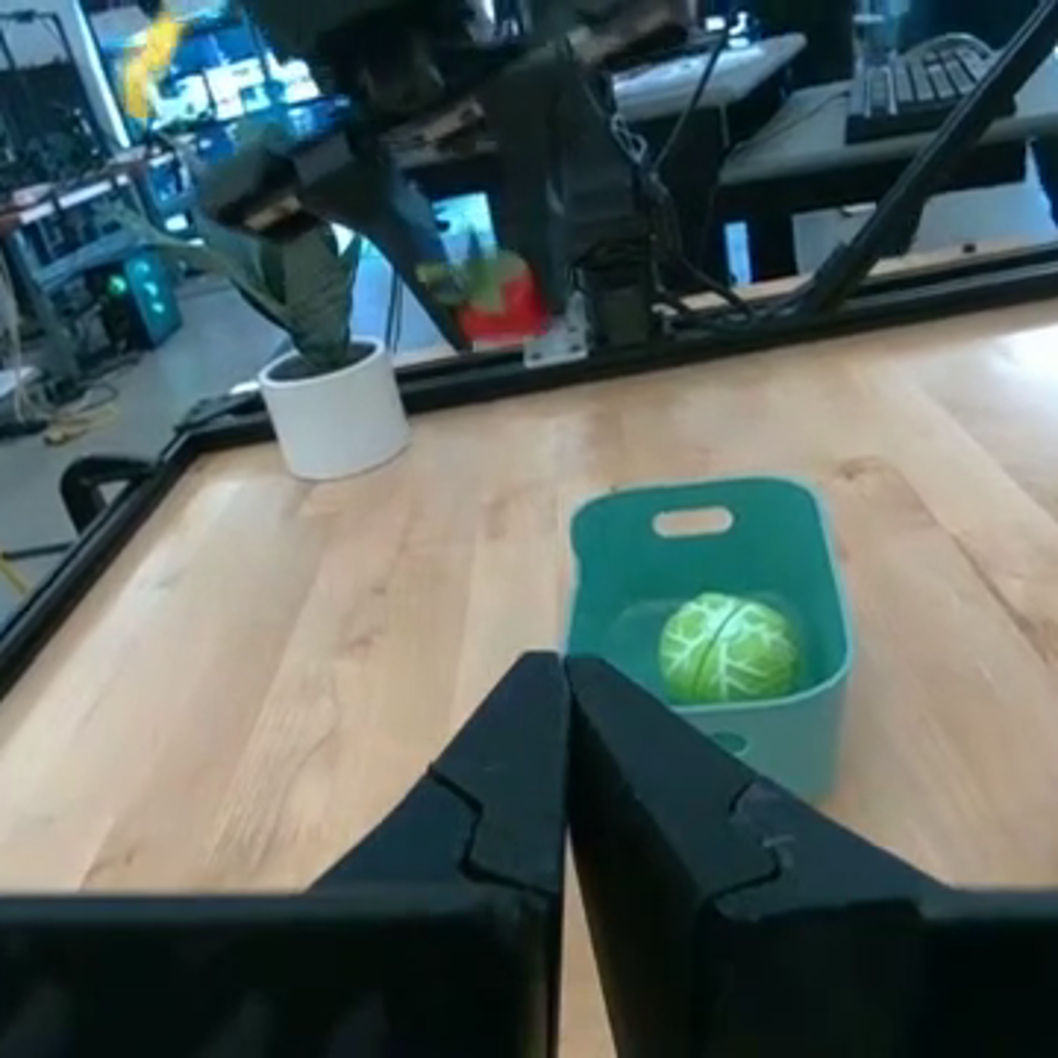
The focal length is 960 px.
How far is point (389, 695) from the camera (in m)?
0.43
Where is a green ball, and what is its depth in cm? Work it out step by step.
Position in the image: (727, 645)
Opposite edges: (659, 649), (794, 649)
Apparent size = 794 - 659 = 135 px
Actual size: about 4.9 cm
Distance = focal length * actual size / apparent size = 960 * 4.9 / 135 = 34.8 cm
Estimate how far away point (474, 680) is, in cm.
43.0
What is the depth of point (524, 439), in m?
0.66
